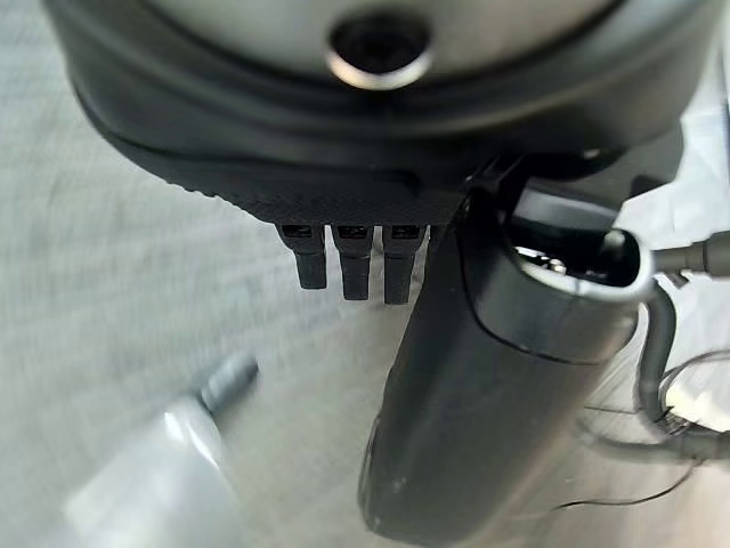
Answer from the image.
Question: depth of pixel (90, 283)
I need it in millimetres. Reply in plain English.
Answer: From the viewpoint of this photo, pixel (90, 283) is 533 millimetres away.

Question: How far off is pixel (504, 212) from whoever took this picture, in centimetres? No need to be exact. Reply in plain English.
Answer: The camera sees pixel (504, 212) at a depth of 6 centimetres.

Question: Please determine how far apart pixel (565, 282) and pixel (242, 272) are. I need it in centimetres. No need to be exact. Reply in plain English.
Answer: In the real scene, pixel (565, 282) and pixel (242, 272) are separated by 67 centimetres, point to point.

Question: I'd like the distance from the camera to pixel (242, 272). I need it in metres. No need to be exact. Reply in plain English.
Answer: Pixel (242, 272) appears at a camera distance of 0.65 metres.

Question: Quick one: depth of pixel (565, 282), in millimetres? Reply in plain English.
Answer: Measured from the camera, pixel (565, 282) is 59 millimetres away.

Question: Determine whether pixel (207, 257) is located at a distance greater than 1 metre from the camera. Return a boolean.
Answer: False

